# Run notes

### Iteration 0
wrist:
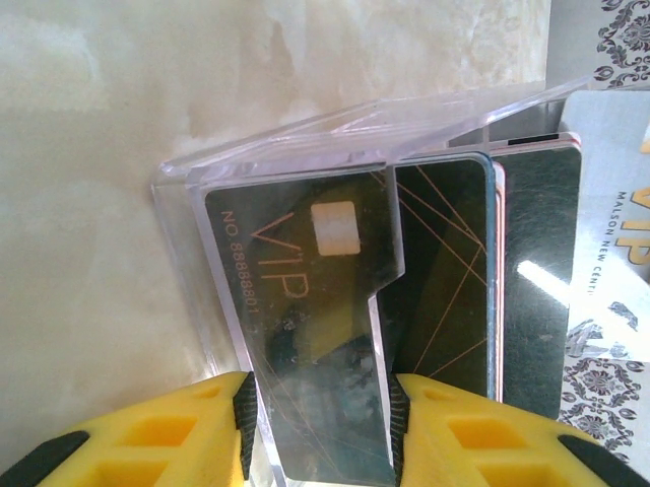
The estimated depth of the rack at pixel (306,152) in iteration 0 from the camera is 7.9 centimetres.

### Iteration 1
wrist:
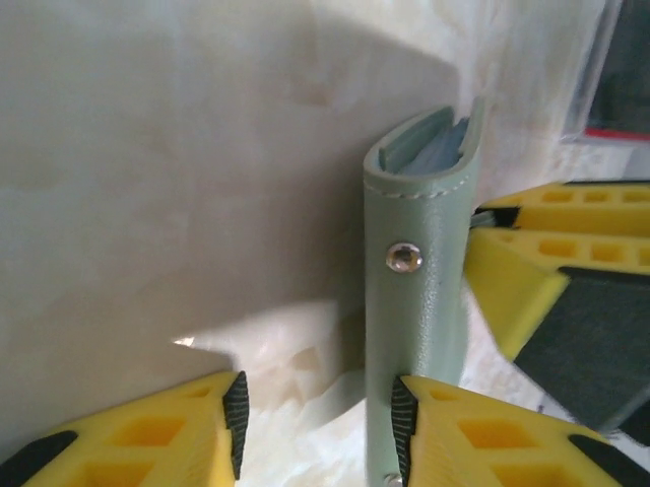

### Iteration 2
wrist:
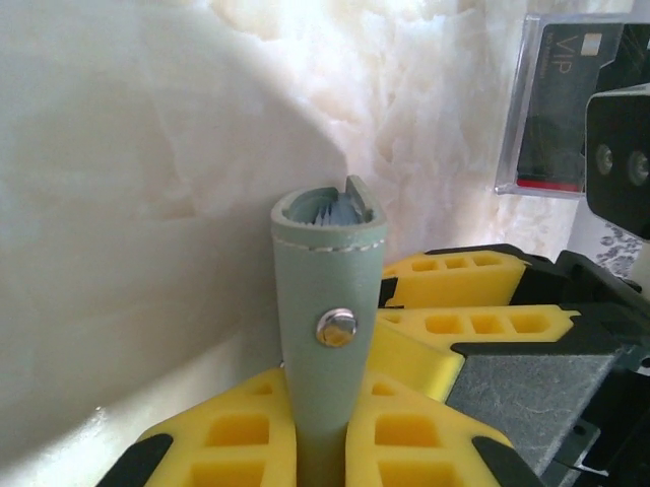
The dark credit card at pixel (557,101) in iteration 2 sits 23.8 centimetres from the camera.
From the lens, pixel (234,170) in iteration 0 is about 8.0 centimetres away.
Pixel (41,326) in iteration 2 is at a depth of 7.3 centimetres.
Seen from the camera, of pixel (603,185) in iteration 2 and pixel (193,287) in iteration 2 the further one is pixel (603,185) in iteration 2.
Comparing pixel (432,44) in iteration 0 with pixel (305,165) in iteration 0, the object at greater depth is pixel (432,44) in iteration 0.
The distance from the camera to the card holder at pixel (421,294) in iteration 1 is 8.5 centimetres.
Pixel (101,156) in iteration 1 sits 5.9 centimetres from the camera.
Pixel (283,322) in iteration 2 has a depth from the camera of 6.6 centimetres.
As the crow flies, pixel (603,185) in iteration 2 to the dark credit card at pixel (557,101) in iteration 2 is 12.4 centimetres.
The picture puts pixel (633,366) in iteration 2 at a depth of 10.0 centimetres.
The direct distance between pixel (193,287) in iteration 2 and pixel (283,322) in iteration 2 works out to 4.1 centimetres.
